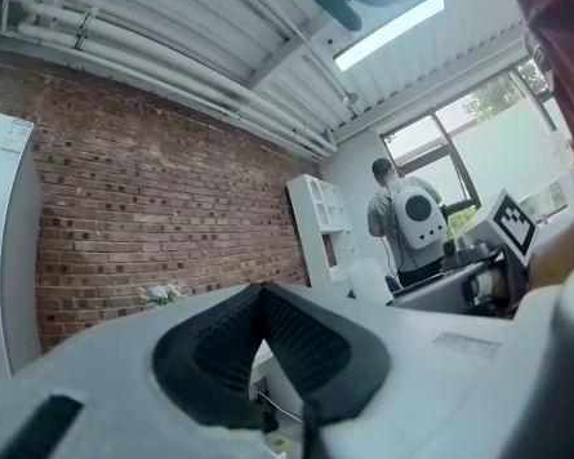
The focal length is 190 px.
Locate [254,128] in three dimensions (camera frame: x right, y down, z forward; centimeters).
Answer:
(-34.2, -113.5, 197.4)

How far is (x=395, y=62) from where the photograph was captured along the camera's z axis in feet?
5.789

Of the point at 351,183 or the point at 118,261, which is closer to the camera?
the point at 118,261

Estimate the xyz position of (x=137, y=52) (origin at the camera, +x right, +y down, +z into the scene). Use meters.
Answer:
(-1.044, -1.242, 0.774)

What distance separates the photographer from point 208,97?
1.332m

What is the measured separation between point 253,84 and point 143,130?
1162 millimetres

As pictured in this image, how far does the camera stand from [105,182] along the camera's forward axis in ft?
2.678

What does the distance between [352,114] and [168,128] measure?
2.667 m

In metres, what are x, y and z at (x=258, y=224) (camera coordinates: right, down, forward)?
(-0.255, -0.038, 1.769)

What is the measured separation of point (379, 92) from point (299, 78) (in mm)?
1315

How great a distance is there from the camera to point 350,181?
2.946 meters

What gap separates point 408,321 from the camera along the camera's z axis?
0.073 m

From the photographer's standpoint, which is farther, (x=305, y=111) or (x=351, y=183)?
(x=351, y=183)

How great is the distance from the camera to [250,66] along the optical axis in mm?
1492

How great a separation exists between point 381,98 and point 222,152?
8.199 ft

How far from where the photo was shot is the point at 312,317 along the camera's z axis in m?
0.083

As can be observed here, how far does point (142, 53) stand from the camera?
0.804m

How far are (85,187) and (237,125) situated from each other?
1.601 meters

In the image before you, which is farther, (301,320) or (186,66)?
(186,66)

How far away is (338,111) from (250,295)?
10.178 feet

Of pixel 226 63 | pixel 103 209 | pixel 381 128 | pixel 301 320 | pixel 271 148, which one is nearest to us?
pixel 301 320

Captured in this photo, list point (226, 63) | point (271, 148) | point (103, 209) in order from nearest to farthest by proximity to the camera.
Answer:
point (103, 209), point (226, 63), point (271, 148)

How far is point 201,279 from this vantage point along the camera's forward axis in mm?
1224
